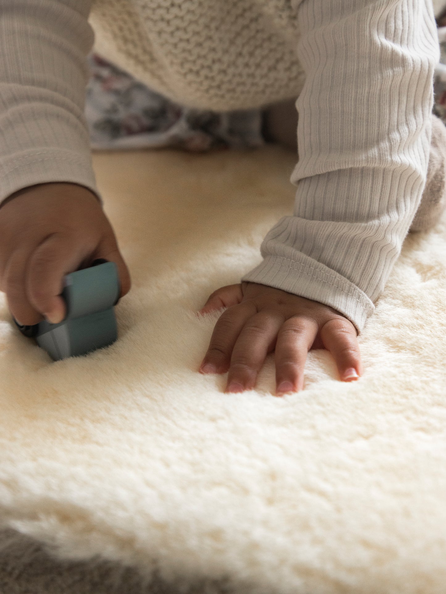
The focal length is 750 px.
What's the distance to the teal toy block from the camera position, in inches? No need to be exact. Just the number.
13
